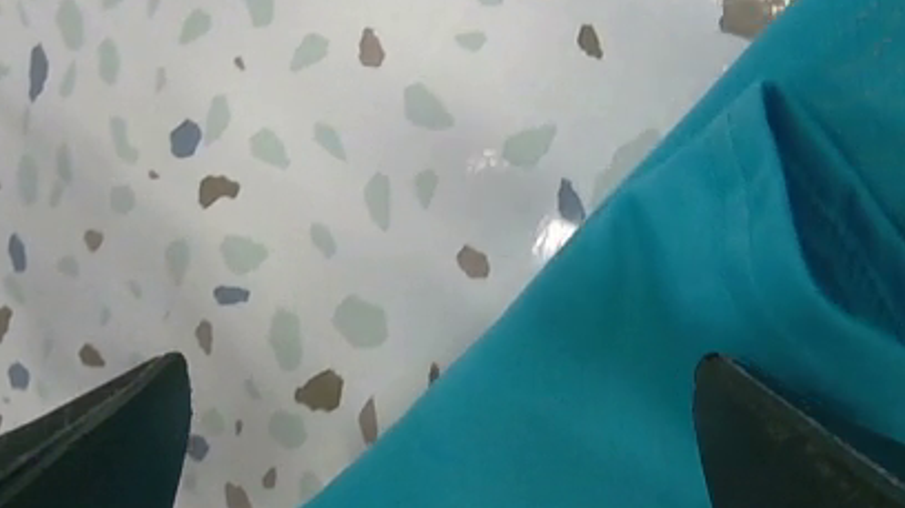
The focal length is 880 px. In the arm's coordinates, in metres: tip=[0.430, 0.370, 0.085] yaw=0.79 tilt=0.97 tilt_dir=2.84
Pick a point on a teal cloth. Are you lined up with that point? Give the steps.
Teal cloth: at (826, 220)
Going straight down, the gripper lands at: (607, 332)
Error right in the picture ≈ 0.052 m
Error up in the picture ≈ 0.026 m
Picture right, in the arm's axes = (cos(yaw), sin(yaw)) = (cos(0.79), sin(0.79)) = (0.704, 0.710)
Picture up, in the arm's axes = (-sin(yaw), cos(yaw)) = (-0.710, 0.704)
Move = error right × picture right + error up × picture up = 0.052 × (0.704, 0.710) + 0.026 × (-0.710, 0.704) = (0.018, 0.055) m
New position = tip + move = (0.430, 0.370) + (0.018, 0.055) = (0.448, 0.425) m
Distance to move = √(0.018² + 0.055²) = 0.058 m
Lined up (within 0.02 m)? 0.058 ≥ 0.02, so no
